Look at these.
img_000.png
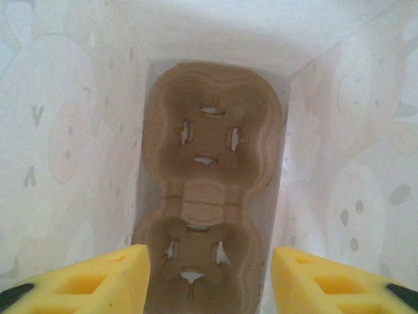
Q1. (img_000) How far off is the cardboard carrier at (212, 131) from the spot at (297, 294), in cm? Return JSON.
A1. {"answer_cm": 18.4}

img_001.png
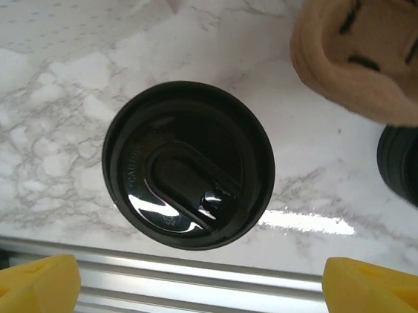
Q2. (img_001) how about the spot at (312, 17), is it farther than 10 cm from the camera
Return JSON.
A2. {"answer": true}

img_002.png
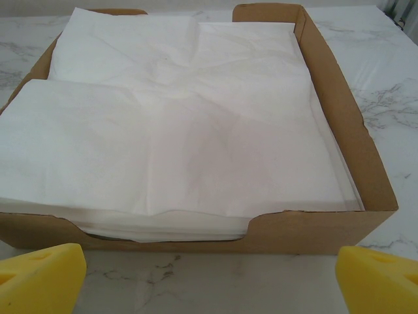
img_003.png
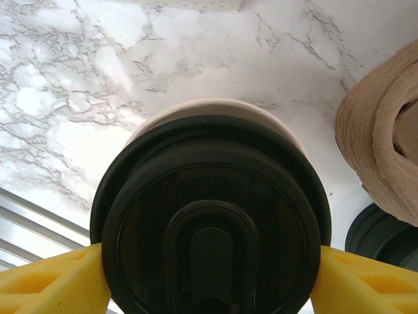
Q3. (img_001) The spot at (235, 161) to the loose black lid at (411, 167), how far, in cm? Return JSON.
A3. {"answer_cm": 14.4}

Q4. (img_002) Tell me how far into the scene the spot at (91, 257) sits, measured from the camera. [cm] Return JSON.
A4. {"answer_cm": 15.5}

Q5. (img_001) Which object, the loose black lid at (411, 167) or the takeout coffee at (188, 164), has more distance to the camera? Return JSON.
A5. {"answer": "loose black lid"}

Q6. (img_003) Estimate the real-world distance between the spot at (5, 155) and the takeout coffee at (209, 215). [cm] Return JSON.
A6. {"answer_cm": 22.6}

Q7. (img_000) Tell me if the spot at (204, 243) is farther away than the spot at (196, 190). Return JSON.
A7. {"answer": true}

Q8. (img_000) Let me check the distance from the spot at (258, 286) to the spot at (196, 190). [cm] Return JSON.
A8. {"answer_cm": 9.1}

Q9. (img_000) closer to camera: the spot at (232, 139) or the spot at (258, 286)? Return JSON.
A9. {"answer": "spot at (258, 286)"}

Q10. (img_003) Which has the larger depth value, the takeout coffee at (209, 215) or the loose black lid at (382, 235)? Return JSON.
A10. {"answer": "loose black lid"}

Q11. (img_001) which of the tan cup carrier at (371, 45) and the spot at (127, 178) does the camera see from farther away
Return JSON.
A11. {"answer": "tan cup carrier at (371, 45)"}

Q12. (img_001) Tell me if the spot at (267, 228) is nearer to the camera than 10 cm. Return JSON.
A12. {"answer": false}

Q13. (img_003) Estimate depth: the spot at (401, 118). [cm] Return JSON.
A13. {"answer_cm": 16.6}

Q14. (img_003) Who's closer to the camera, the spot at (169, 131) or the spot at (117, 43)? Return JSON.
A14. {"answer": "spot at (169, 131)"}

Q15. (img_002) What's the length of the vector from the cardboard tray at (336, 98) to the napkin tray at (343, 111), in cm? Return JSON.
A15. {"answer_cm": 1.4}

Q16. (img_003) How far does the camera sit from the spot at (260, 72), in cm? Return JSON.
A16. {"answer_cm": 20.6}

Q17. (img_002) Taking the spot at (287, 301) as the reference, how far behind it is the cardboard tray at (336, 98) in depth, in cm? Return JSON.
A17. {"answer_cm": 3.2}

